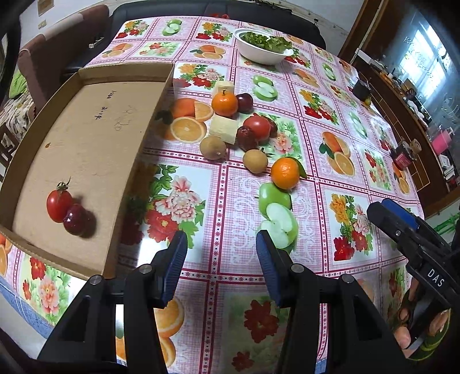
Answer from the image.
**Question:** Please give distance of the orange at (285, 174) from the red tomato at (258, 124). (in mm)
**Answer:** 71 mm

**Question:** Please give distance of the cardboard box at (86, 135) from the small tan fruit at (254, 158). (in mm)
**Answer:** 220 mm

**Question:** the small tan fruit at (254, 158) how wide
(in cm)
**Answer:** 2.9 cm

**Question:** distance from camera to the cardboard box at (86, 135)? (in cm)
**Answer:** 18.0 cm

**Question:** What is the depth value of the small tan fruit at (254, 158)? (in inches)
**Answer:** 7.3 in

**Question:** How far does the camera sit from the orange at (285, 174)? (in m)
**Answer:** 0.176 m

